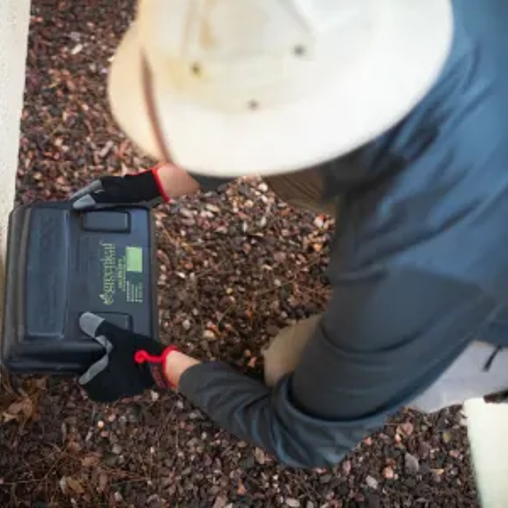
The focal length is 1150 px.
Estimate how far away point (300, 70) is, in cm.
127.5
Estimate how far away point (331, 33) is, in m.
1.265
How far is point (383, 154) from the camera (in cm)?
144.6
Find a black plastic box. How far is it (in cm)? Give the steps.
Pixel: (75, 283)
Endpoints: (11, 371), (131, 207)
Size in pixels = sqrt((131 - 11)^2 + (371 - 207)^2) = 203 px
Actual size: about 34.0 cm
Depth = focal length * actual size / size in pixels = 1150 * 34.0 / 203 = 192.6 cm
